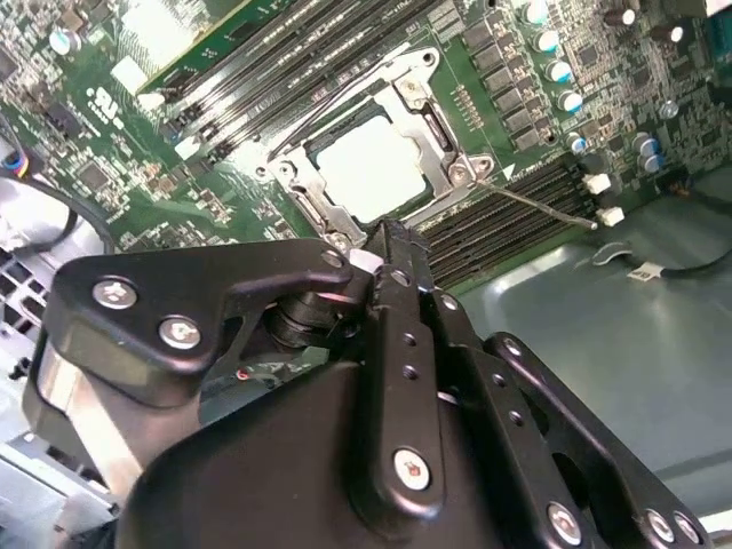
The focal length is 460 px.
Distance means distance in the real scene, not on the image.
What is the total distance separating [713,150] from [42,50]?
0.311m

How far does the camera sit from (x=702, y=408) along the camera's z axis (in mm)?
149

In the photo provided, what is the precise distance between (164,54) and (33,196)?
12.0 centimetres

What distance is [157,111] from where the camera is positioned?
21.1 centimetres

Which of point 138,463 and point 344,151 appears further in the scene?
point 344,151

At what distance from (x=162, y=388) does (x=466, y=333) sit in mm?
73

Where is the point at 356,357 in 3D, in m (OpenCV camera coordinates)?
(-0.002, 0.018, 0.096)

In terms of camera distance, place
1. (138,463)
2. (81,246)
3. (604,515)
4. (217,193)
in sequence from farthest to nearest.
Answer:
1. (81,246)
2. (217,193)
3. (604,515)
4. (138,463)

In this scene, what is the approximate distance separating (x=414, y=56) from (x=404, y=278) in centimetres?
11.8

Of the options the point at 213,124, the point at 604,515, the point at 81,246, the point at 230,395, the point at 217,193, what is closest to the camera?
the point at 604,515

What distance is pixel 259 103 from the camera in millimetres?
205

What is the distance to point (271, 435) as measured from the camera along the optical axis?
0.065 meters

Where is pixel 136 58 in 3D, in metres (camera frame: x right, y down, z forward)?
(-0.100, -0.094, 0.198)

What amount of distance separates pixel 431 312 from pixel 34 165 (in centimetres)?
22.2

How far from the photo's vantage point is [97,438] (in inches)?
2.59

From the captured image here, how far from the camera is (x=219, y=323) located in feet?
0.250

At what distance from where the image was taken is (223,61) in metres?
0.194

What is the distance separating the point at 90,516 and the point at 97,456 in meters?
0.239

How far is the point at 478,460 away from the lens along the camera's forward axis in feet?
0.259

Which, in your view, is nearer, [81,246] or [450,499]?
[450,499]

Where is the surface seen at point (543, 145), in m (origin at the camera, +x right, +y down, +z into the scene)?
(0.085, -0.060, 0.214)

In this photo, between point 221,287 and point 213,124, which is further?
point 213,124

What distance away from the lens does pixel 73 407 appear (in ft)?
0.228
